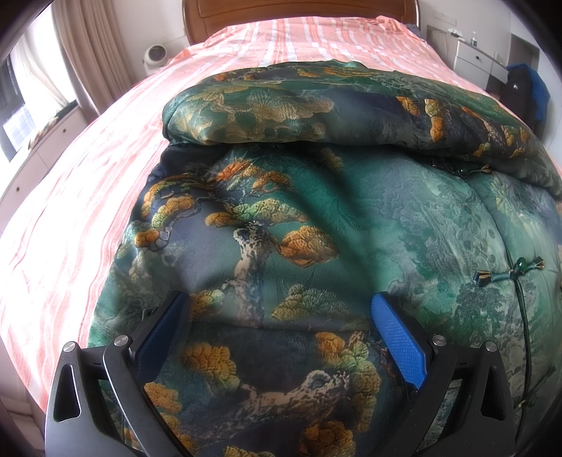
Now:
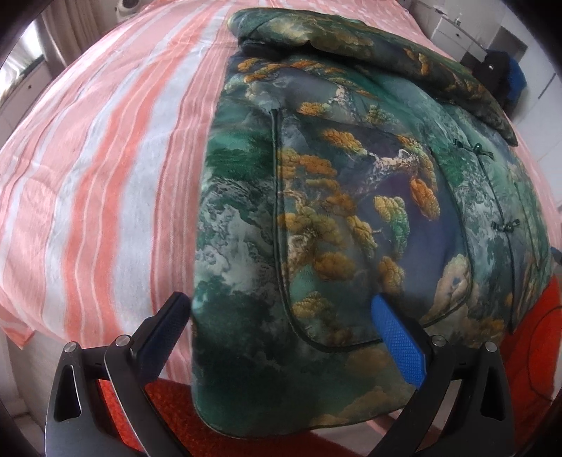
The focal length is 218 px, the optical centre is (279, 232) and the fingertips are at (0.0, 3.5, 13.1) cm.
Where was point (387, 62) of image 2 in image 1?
[364, 135]
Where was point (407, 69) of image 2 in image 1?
[404, 138]
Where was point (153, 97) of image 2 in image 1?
[89, 226]
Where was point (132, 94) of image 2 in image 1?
[84, 210]
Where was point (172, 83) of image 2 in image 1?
[109, 204]
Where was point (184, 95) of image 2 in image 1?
[108, 229]
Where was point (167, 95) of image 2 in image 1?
[98, 225]
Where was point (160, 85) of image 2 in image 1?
[101, 205]
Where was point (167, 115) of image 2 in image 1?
[92, 256]
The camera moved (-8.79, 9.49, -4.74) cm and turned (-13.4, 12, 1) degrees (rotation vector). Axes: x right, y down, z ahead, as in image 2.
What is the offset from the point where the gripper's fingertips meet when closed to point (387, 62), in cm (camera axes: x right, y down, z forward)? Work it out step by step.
Match in image 1: (364, 135)
Lens distortion: too large to triangulate
Depth ≈ 15.9 cm
Right of the camera ≈ 11.8 cm
Down from the camera ≈ -18.5 cm
From the fingertips = (right, down, depth) - fingertips = (11.8, -18.5, 15.9) - (0.0, 3.5, 13.1) = (11.8, -22.0, 2.8) cm
Between the fingers? no
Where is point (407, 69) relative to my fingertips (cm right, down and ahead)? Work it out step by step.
Match in image 1: (404, 138)
Lens distortion: too large to triangulate
Depth ≈ 16.2 cm
Right of the camera ≈ 14.6 cm
Down from the camera ≈ -18.6 cm
From the fingertips = (right, down, depth) - fingertips = (14.6, -18.6, 16.2) - (0.0, 3.5, 13.1) = (14.6, -22.1, 3.1) cm
Between the fingers? no
